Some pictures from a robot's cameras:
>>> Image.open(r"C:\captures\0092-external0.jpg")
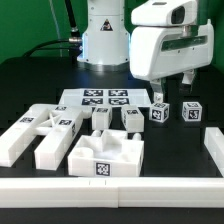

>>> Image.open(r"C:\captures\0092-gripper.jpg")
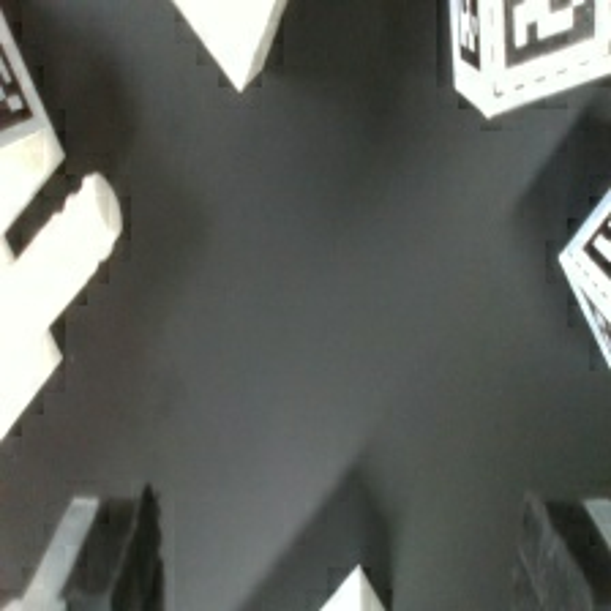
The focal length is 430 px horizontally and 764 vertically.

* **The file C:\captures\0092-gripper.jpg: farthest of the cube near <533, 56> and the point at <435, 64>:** The point at <435, 64>.
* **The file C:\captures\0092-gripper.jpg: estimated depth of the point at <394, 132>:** 5.4 inches.
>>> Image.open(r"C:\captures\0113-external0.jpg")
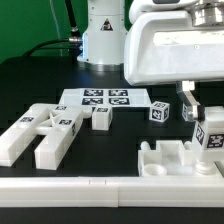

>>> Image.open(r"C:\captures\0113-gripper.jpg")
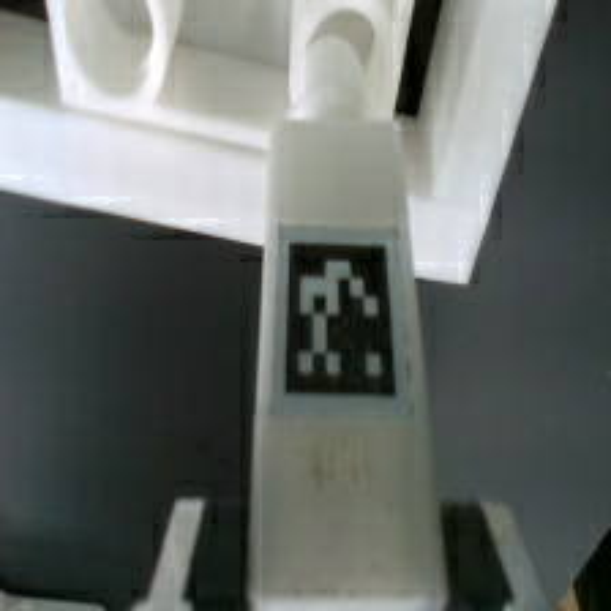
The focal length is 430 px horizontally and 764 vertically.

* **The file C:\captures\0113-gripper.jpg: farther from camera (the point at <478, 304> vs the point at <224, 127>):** The point at <478, 304>.
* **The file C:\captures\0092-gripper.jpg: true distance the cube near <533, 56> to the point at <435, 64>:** 1.4 inches.
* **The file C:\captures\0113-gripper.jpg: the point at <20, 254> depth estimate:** 7.5 inches.
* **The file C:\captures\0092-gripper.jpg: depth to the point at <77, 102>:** 5.5 inches.
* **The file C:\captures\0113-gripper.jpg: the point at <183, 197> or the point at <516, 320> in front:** The point at <183, 197>.
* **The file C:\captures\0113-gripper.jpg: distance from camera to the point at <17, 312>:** 8.0 inches.
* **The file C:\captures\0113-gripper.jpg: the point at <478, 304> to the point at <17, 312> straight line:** 8.5 inches.
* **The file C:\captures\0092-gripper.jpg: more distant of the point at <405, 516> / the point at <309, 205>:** The point at <405, 516>.
